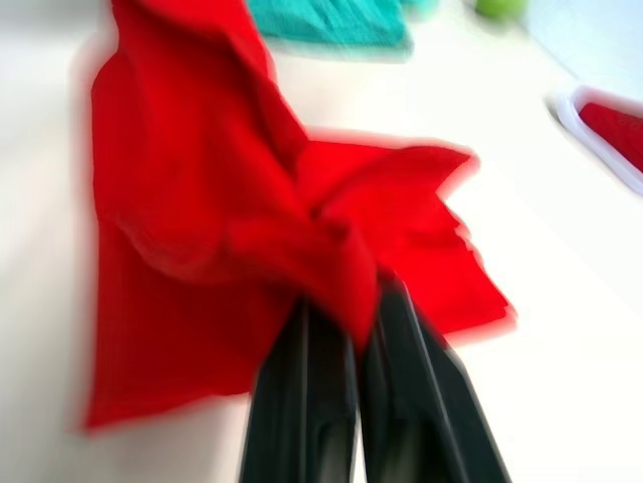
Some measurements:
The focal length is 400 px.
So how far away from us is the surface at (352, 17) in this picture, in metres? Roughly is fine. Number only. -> 0.44
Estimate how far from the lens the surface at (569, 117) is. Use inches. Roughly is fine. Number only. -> 18
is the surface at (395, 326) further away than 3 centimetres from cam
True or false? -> true
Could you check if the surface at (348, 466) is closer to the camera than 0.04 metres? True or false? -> false
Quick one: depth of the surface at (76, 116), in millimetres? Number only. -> 253
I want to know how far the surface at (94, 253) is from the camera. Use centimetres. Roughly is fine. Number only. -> 20
